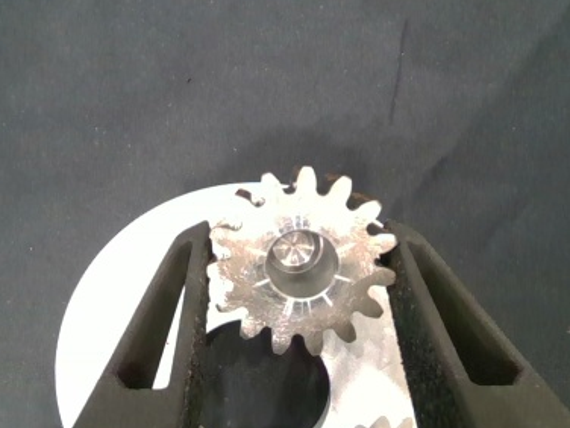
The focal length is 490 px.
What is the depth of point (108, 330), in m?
0.17
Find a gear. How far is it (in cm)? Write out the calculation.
Location: (294, 272)
Edge pixels: (215, 253), (384, 267)
Size in pixels = √((384 − 215)² + (267 − 253)²) = 170 px
Physical size ≈ 3.7 cm
Distance = focal length × physical size / size in pixels = 490 × 3.7 / 170 = 10.7 cm
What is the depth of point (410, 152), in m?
0.15
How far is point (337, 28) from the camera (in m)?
0.15
